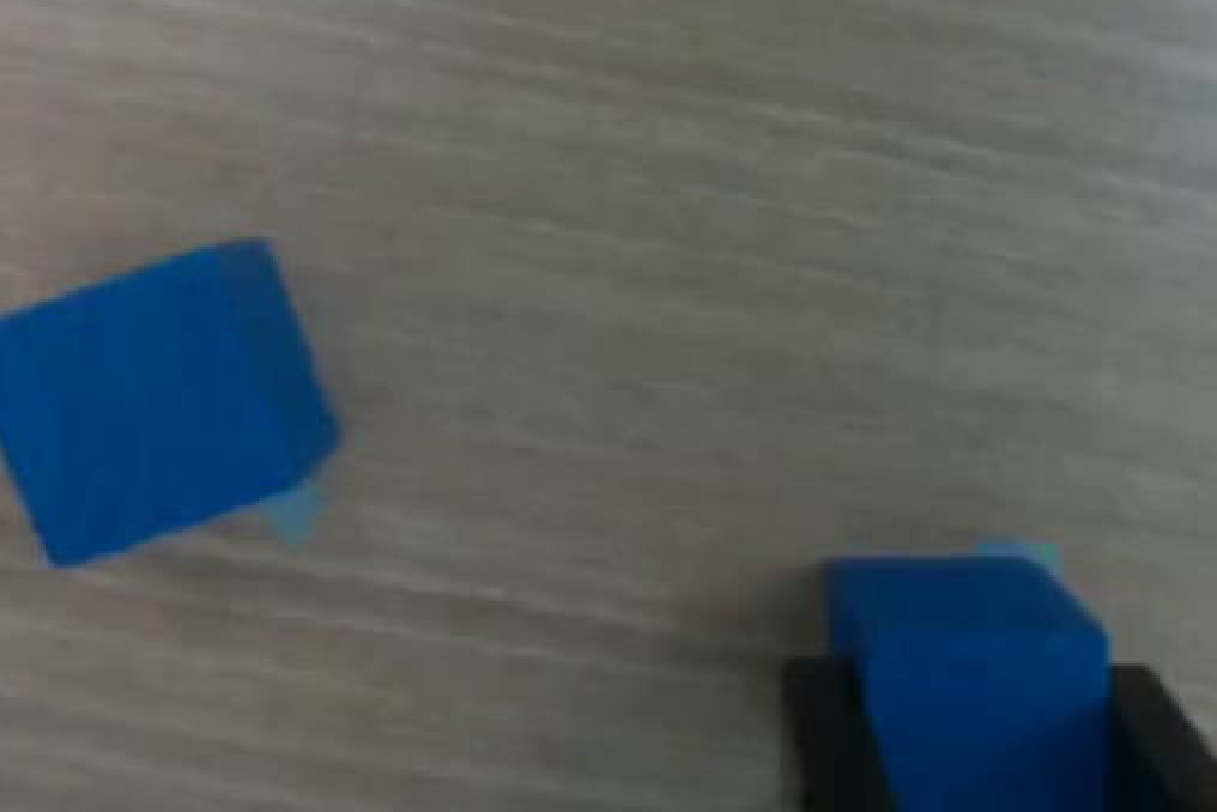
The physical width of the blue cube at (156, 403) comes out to 1.3 inches.
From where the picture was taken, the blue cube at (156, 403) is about 5.6 inches away.
